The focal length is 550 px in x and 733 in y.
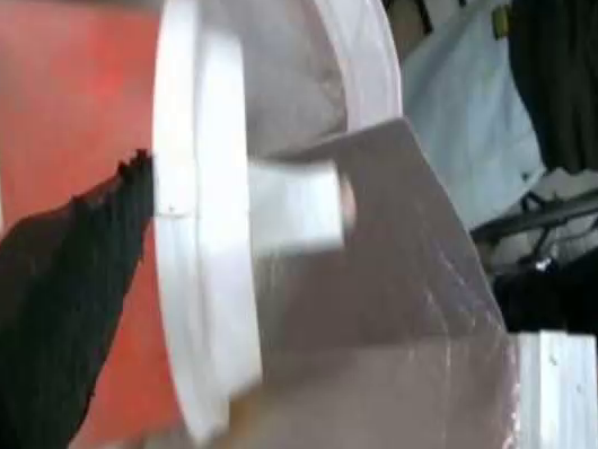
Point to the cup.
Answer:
(23, 153)

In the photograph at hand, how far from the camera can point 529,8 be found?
35.05 inches

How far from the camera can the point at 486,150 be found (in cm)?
94.7

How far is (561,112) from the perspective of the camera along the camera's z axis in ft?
2.863

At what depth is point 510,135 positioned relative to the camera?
927mm

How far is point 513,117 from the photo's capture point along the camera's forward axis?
918 mm

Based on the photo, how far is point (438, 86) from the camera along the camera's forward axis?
39.16 inches

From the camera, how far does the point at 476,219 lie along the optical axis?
3.278 feet

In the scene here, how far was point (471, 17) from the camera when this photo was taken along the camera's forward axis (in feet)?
3.141
